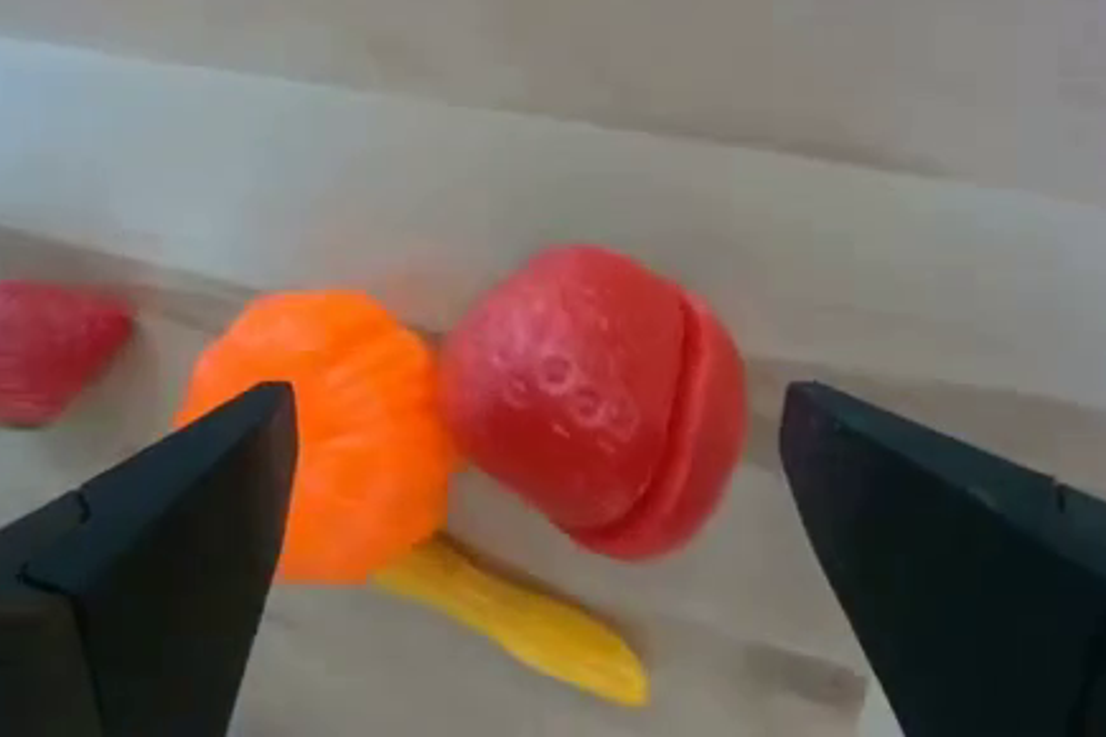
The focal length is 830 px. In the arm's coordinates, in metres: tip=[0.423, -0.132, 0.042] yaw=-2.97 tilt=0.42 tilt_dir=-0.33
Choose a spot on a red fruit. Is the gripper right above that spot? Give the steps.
Red fruit: pixel (591, 400)
Going straight down, the gripper lands at: (581, 403)
Gap right in the picture ≈ 0.001 m
Gap up in the picture ≈ 0.001 m
Picture right, in the arm's axes = (cos(yaw), sin(yaw)) = (cos(-2.97), sin(-2.97)) = (-0.985, -0.171)
Picture up, in the arm's axes = (-sin(yaw), cos(yaw)) = (0.171, -0.985)
Move = gap right × picture right + gap up × picture up = 0.001 × (-0.985, -0.171) + 0.001 × (0.171, -0.985) = (-0.001, -0.001) m
Goal = tip + move = (0.423, -0.132) + (-0.001, -0.001) = (0.422, -0.133) m
Length of the move = √((-0.001)² + (-0.001)²) = 0.001 m
Lined up (within 0.02 m)? 0.001 < 0.02, so yes
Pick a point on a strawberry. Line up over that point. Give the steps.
Strawberry: pixel (34, 346)
Going straight down, the gripper lands at: (581, 403)
Gap right in the picture ≈ -0.121 m
Gap up in the picture ≈ -0.006 m (measured parallel to the ground, though from here the point appears above the landing spot)
Picture right, in the arm's axes = (cos(yaw), sin(yaw)) = (cos(-2.97), sin(-2.97)) = (-0.985, -0.171)
Picture up, in the arm's axes = (-sin(yaw), cos(yaw)) = (0.171, -0.985)
Move = gap right × picture right + gap up × picture up = -0.121 × (-0.985, -0.171) + (-0.006) × (0.171, -0.985) = (0.118, 0.027) m
Goal = tip + move = (0.423, -0.132) + (0.118, 0.027) = (0.541, -0.105) m
Length of the move = √(0.118² + 0.027²) = 0.121 m
Already lined up (within 0.02 m)? 0.121 ≥ 0.02, so no
